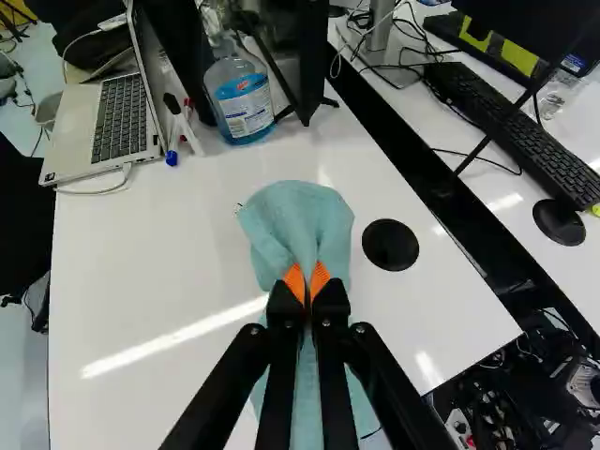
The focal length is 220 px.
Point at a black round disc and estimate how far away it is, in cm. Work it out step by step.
Pixel: (390, 246)
Edge pixels: (362, 244), (417, 244)
Size in pixels = 417 − 362 = 55 px
Actual size ≈ 8.8 cm
Distance = focal length × actual size / size in pixels = 220 × 8.8 / 55 = 35.2 cm
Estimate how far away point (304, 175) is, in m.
0.419
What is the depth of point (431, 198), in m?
0.419
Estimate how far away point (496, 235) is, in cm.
38.2
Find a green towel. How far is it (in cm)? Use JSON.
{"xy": [294, 220], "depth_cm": 19.8}
